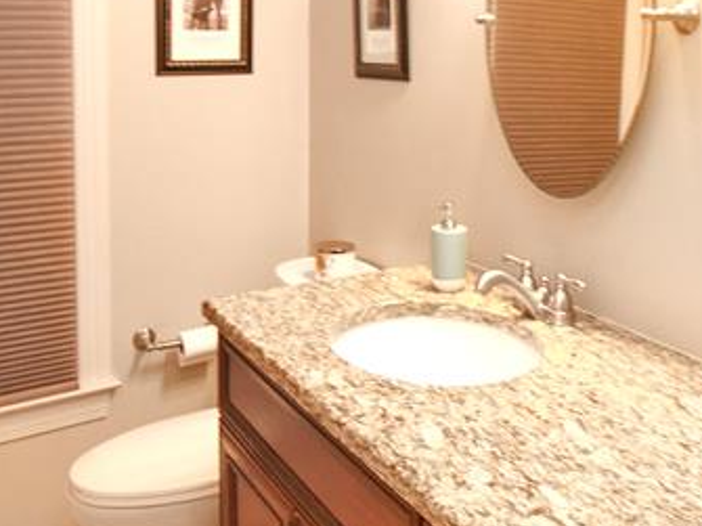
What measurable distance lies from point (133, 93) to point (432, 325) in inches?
47.7

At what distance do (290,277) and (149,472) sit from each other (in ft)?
2.22

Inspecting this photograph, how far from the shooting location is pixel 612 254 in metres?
1.79

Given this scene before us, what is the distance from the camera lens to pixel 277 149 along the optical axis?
2941 mm

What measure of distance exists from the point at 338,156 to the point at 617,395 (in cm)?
151

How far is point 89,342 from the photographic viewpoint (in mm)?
2747

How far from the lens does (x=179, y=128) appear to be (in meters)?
2.78

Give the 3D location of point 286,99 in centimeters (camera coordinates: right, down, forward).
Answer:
(-18, -47, 293)

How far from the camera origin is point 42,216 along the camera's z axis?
8.62 feet

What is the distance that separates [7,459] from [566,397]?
1810mm

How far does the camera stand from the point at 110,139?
268cm

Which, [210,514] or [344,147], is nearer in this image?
[210,514]

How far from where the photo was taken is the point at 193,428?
8.40 ft

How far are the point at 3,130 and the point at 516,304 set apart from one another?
1.40 meters

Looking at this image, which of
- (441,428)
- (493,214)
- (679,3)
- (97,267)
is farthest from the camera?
(97,267)

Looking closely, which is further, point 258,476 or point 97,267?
point 97,267

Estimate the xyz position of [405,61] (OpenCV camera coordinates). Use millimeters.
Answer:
(132, -474, 2406)

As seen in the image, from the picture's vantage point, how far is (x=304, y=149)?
2979 millimetres

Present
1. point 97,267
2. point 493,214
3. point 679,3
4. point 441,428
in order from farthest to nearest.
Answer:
point 97,267 > point 493,214 > point 679,3 > point 441,428

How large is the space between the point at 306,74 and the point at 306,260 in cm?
56

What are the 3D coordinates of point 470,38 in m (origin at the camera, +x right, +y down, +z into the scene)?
(0.26, -0.48, 2.17)

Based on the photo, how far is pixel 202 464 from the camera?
7.75 ft
